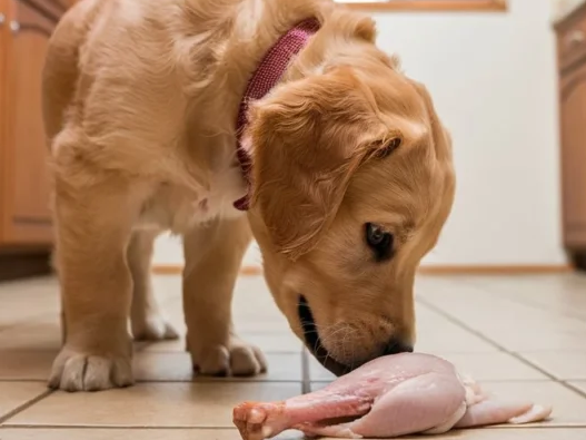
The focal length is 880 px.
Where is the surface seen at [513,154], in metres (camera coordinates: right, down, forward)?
(1.32, -0.40, 5.27)

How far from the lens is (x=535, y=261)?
5.23m

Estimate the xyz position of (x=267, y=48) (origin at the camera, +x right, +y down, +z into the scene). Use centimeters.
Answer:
(-4, -28, 142)

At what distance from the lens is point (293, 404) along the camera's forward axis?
1.06m

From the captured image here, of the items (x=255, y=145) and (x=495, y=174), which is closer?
(x=255, y=145)

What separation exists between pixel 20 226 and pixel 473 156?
2715mm

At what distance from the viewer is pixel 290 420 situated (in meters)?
1.04

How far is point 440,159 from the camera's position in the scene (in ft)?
4.52

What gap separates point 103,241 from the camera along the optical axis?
58.2 inches

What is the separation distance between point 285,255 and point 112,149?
1.13 ft

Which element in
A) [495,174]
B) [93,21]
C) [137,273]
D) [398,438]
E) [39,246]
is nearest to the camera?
[398,438]

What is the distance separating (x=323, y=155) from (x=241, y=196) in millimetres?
251

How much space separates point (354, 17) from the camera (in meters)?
1.47

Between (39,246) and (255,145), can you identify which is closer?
(255,145)

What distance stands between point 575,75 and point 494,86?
0.51m

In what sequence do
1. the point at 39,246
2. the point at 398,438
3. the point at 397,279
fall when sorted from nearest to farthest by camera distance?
1. the point at 398,438
2. the point at 397,279
3. the point at 39,246

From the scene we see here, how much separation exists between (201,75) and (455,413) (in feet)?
2.19

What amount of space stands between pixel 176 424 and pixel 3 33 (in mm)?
2864

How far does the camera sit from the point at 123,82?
142 cm

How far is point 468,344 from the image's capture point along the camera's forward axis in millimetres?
1995

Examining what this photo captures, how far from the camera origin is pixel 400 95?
4.41 feet

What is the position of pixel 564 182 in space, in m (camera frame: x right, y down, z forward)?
(1.59, -0.22, 5.16)

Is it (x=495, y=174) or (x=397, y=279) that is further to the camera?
(x=495, y=174)
